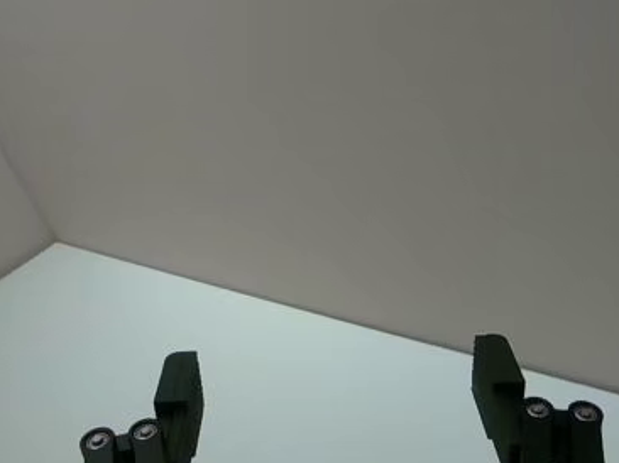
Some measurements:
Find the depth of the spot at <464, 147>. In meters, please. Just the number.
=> 0.363
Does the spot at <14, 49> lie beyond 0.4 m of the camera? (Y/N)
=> Y
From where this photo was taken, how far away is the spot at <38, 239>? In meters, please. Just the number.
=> 0.867
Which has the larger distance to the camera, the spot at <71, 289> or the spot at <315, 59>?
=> spot at <71, 289>
